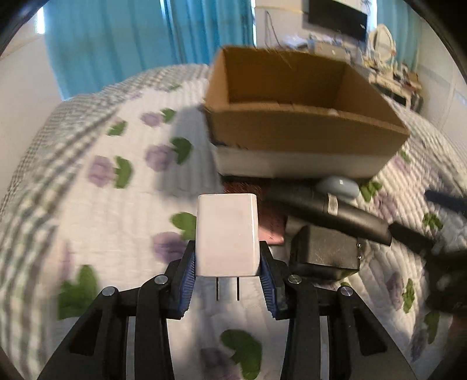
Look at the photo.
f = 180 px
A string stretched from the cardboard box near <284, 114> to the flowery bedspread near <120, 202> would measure 15.8 centimeters.
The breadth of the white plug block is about 3.4 centimeters.
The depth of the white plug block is 9.3 centimeters.
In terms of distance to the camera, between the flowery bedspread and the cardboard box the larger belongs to the flowery bedspread.
